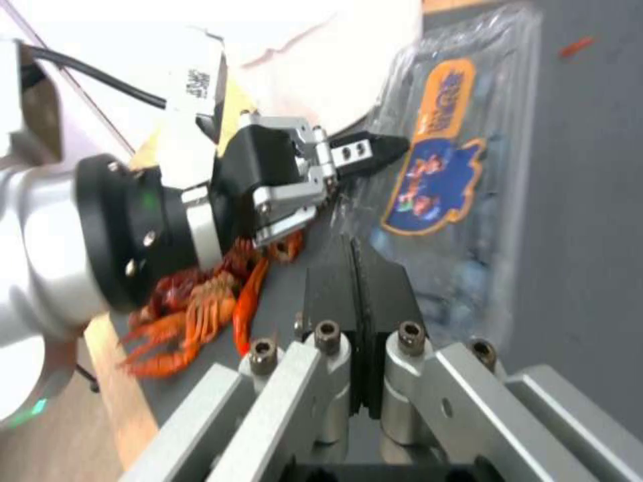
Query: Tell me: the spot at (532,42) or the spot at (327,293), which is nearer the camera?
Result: The nearer one is the spot at (327,293).
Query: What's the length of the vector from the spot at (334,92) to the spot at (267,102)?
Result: About 6.6 centimetres, straight-line.
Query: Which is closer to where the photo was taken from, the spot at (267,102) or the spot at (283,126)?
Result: That would be the spot at (283,126).
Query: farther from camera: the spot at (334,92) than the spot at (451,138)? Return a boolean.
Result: True
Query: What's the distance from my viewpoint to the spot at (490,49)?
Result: Approximately 26.9 centimetres.
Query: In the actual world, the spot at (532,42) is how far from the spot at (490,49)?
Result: Best guess: 3.0 centimetres.
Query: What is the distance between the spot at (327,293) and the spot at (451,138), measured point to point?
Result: 17.8 centimetres or so.
